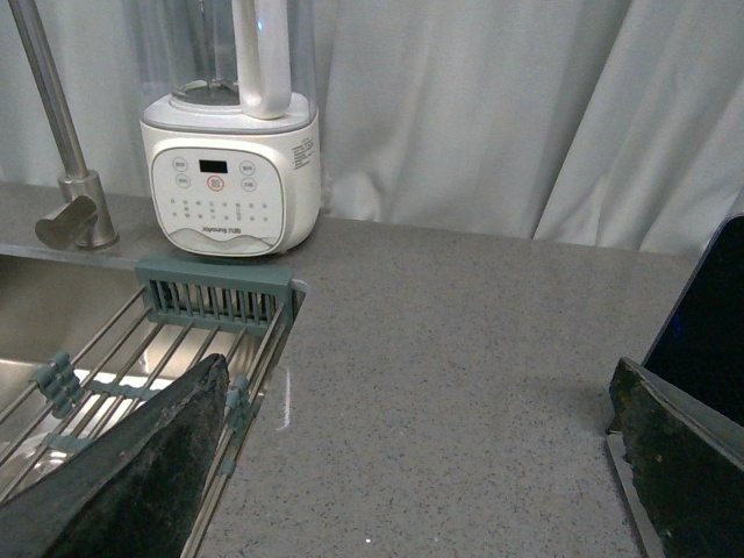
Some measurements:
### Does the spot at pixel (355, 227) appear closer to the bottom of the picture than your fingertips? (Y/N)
N.

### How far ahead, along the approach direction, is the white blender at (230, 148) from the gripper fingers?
About 0.418 m.

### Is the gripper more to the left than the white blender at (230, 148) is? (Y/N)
N.

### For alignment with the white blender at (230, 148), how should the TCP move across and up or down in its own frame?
0.159 m to the left, 0.052 m down.

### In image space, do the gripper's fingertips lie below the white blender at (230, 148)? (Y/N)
Y.

